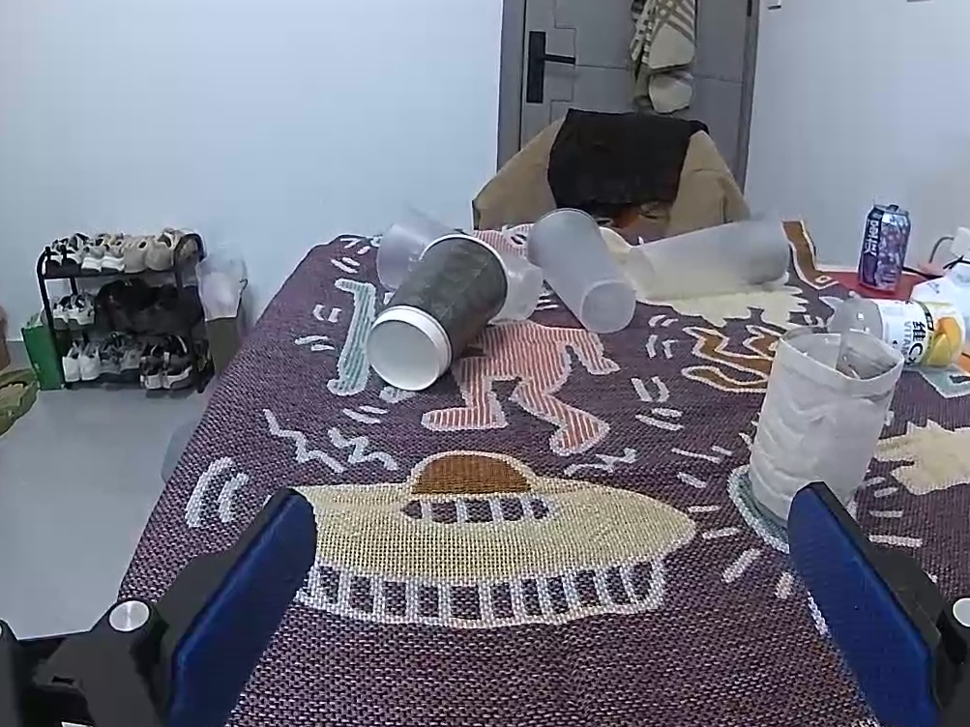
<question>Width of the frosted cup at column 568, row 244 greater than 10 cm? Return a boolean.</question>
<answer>False</answer>
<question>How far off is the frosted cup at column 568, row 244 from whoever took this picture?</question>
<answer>60.5 cm, roughly.</answer>
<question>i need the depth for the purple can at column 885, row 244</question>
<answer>That's 70.7 cm.</answer>
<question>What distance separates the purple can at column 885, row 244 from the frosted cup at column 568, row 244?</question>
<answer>Straight line: 44.6 cm.</answer>
